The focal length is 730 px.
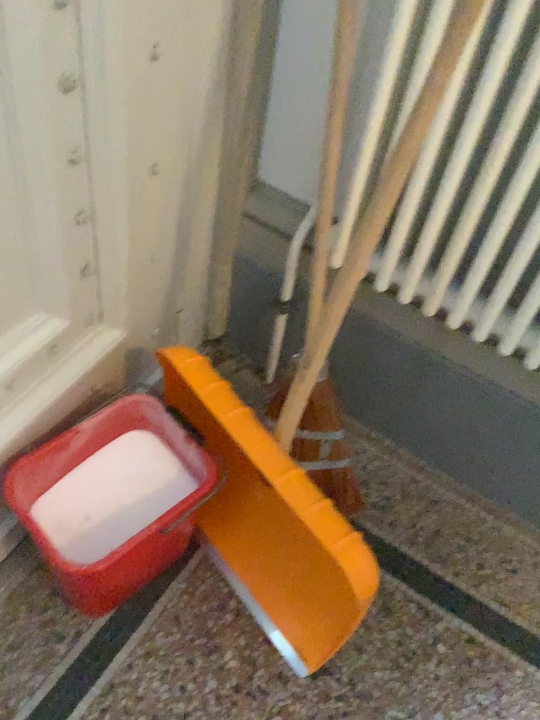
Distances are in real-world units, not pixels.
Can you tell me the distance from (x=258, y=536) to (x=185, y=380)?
0.31m

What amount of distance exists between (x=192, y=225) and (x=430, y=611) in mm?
846

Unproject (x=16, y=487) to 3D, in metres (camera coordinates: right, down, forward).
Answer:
(-0.43, 0.22, 1.23)

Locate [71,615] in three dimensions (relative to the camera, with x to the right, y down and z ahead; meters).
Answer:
(-0.34, 0.44, 1.27)

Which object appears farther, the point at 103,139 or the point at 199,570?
the point at 199,570

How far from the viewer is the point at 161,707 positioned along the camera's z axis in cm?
120

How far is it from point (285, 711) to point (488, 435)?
631 millimetres

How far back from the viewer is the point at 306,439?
4.51 ft

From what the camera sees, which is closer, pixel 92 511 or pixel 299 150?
pixel 92 511

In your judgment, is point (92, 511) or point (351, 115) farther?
point (92, 511)

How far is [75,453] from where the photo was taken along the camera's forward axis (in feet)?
4.03

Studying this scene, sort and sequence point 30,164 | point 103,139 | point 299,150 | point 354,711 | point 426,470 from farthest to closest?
point 426,470 > point 299,150 > point 354,711 > point 103,139 > point 30,164

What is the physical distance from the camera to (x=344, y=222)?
43.3 inches

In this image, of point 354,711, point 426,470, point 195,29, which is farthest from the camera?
point 426,470

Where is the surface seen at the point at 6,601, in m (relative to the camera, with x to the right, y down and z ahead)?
(-0.46, 0.42, 1.27)

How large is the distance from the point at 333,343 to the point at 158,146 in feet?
1.89

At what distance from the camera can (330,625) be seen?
1.25m

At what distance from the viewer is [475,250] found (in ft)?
3.80

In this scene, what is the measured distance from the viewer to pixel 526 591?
1.41 meters

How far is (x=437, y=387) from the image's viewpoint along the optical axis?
144 centimetres

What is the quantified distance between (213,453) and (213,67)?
2.17ft

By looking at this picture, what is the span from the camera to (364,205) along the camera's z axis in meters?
1.08

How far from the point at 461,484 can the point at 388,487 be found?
155 mm
